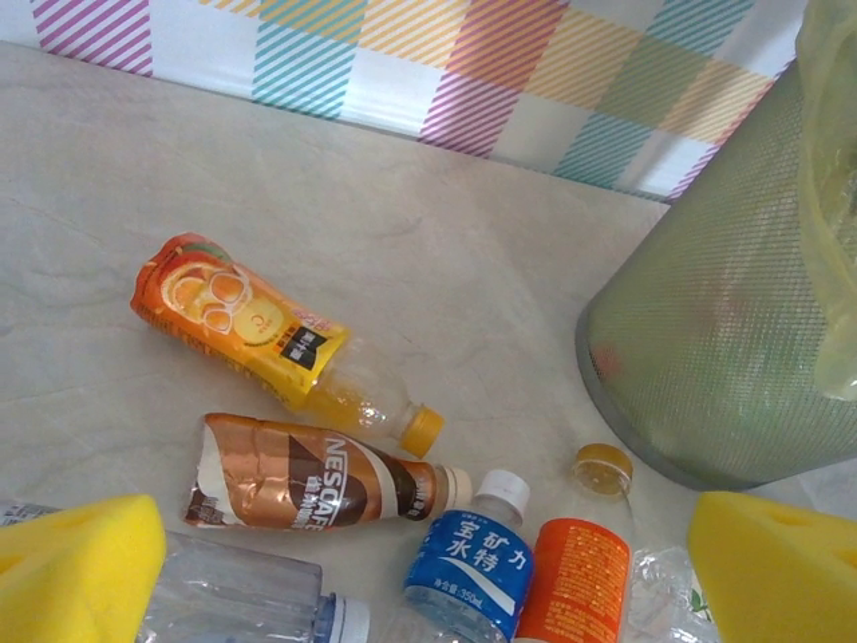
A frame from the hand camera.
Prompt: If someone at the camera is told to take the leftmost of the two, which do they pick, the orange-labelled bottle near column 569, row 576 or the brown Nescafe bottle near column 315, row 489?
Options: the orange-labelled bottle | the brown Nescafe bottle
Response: the brown Nescafe bottle

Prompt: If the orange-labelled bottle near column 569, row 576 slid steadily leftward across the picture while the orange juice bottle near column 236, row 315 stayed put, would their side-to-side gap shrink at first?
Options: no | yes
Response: yes

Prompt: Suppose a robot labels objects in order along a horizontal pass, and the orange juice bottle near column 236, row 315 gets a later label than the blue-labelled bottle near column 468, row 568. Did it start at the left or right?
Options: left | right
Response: right

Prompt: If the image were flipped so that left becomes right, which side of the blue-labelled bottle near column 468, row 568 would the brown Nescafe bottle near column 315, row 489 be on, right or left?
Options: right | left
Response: right

